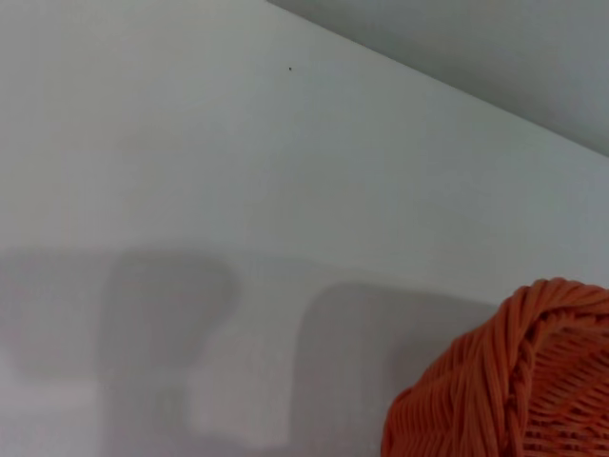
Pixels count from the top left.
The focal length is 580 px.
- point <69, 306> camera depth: 22.9 cm.
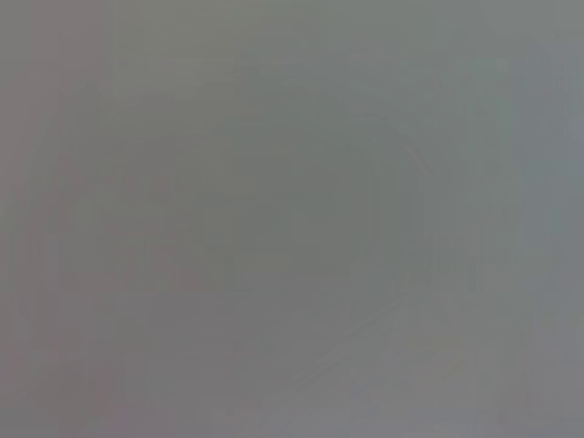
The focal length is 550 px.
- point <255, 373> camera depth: 37.8 cm.
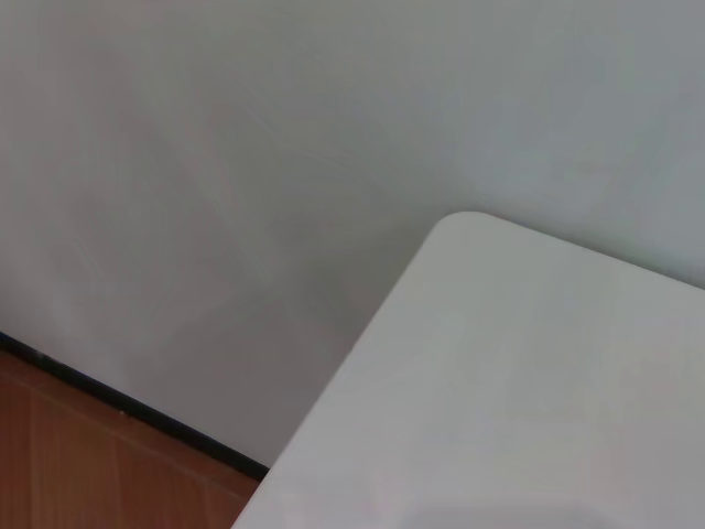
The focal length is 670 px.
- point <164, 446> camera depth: 115.9 cm.
